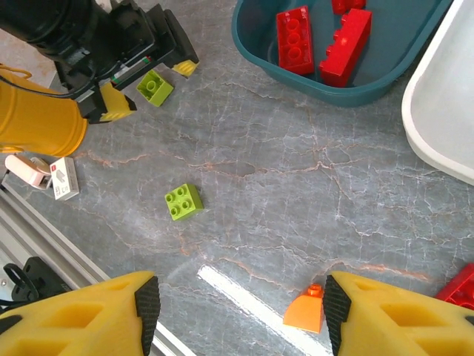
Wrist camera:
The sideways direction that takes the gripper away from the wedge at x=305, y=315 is left.
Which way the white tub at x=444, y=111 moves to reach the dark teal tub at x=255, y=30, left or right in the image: left.
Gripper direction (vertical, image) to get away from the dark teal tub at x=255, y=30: down.
